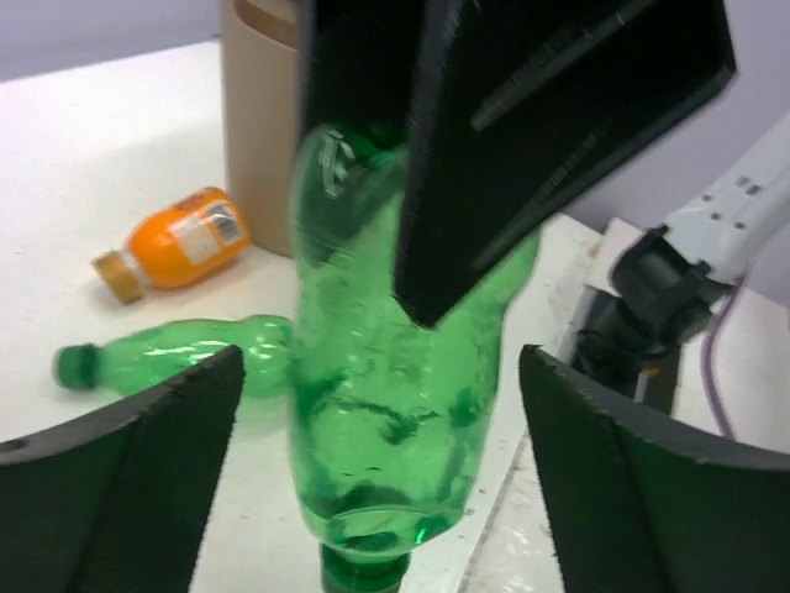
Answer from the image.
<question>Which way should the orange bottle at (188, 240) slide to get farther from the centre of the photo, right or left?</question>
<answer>left</answer>
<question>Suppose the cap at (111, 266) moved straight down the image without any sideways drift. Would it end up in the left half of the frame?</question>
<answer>yes</answer>
